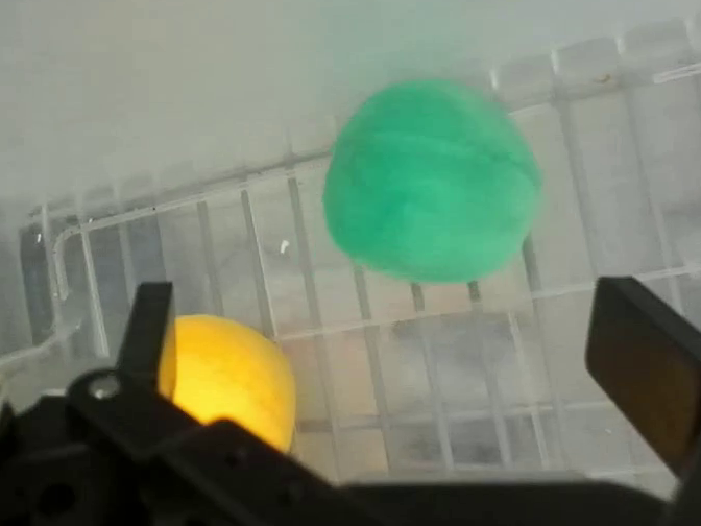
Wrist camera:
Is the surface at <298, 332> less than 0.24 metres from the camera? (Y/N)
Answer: N
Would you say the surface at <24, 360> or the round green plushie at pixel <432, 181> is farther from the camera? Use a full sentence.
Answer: Measured from the camera, the farther of the surface at <24, 360> and the round green plushie at pixel <432, 181> is the surface at <24, 360>.
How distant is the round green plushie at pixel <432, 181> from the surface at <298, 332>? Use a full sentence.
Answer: From the surface at <298, 332> to the round green plushie at pixel <432, 181> it is 0.095 metres.
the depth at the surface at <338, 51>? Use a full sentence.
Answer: The surface at <338, 51> sits 0.225 metres from the camera.
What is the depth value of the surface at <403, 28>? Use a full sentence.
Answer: The distance between the camera and the surface at <403, 28> comes out to 0.219 metres.
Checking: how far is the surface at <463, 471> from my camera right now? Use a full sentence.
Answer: In camera coordinates, the surface at <463, 471> has a depth of 0.291 metres.
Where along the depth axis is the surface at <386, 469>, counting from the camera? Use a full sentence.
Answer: The surface at <386, 469> appears at a camera distance of 0.299 metres.
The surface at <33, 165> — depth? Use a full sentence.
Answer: The photo places the surface at <33, 165> at a depth of 0.275 metres.
